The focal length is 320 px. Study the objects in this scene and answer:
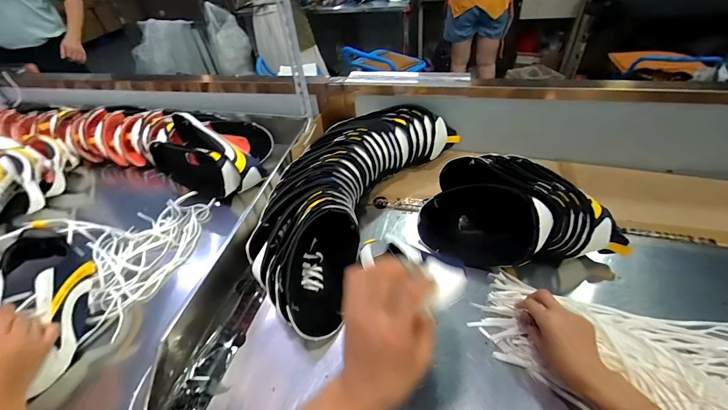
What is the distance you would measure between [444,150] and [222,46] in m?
2.28

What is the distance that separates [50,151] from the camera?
0.91 m

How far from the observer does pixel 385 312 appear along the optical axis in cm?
26.2

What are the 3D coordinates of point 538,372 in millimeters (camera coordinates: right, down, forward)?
(249, 239, 463)

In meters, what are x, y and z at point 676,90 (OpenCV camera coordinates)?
(0.583, -0.212, 0.604)

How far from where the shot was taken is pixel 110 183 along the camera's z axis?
103.3 centimetres

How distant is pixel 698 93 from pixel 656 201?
0.28 meters

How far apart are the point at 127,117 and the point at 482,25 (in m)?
2.02

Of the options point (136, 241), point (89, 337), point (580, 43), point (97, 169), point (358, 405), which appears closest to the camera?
point (358, 405)

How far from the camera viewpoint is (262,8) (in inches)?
81.14

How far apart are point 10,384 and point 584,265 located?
0.91 m

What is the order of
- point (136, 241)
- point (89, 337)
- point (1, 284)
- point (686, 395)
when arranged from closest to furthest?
point (686, 395) < point (1, 284) < point (89, 337) < point (136, 241)

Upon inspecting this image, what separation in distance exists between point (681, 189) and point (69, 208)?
154.8cm

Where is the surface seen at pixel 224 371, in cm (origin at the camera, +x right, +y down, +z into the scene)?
(-22.4, 26.7, 52.0)

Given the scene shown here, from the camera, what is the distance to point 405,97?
83.7 centimetres

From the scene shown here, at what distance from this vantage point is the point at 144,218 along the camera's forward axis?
79.2 centimetres

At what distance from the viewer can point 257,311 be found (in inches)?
23.27

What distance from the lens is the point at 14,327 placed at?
46.1 cm

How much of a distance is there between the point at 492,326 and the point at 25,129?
4.655ft

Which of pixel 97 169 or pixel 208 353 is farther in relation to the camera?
pixel 97 169

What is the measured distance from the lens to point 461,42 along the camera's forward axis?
220.4 centimetres

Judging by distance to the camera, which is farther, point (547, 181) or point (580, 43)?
point (580, 43)
